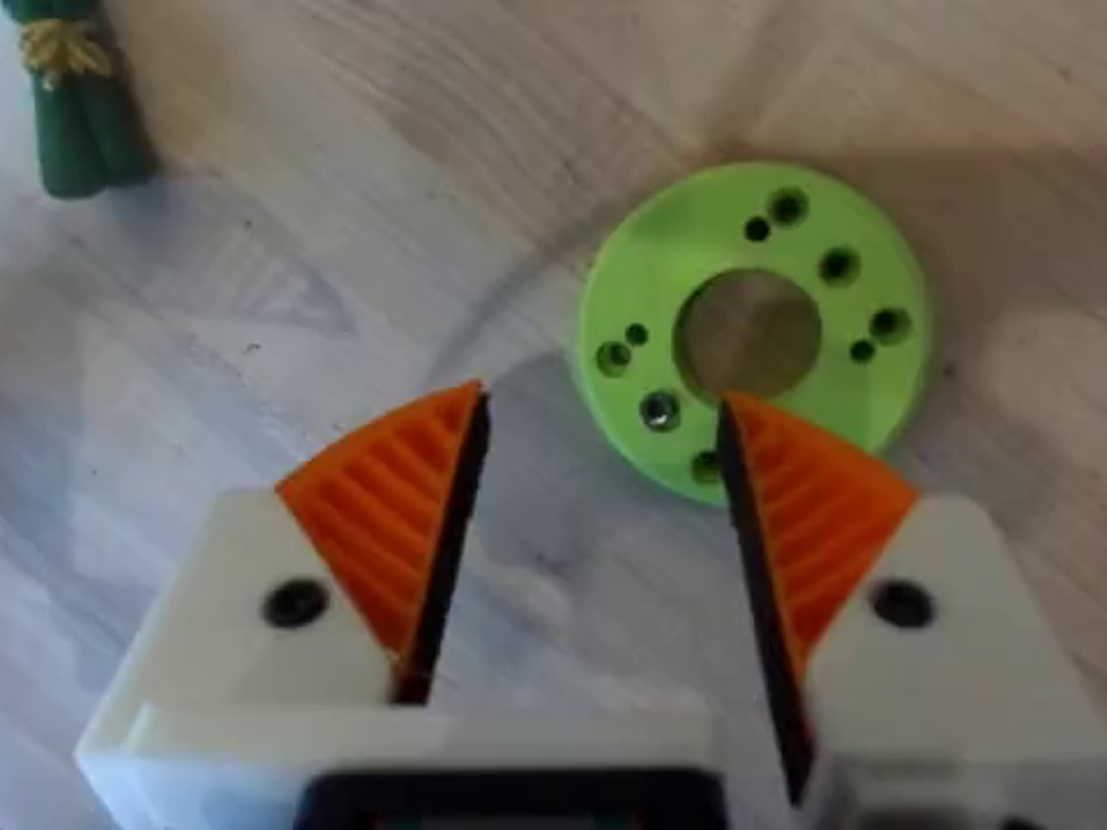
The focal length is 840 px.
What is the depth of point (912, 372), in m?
0.206
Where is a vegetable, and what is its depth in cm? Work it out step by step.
Pixel: (74, 104)
Endpoints: (32, 101), (127, 80)
Apparent size = sqrt((127 - 32)^2 + (101 - 80)^2) = 97 px
True size: about 2.7 cm
Distance from the camera = focal length * true size / apparent size = 840 * 2.7 / 97 = 23.4 cm
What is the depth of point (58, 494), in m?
0.290
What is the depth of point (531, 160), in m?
0.234
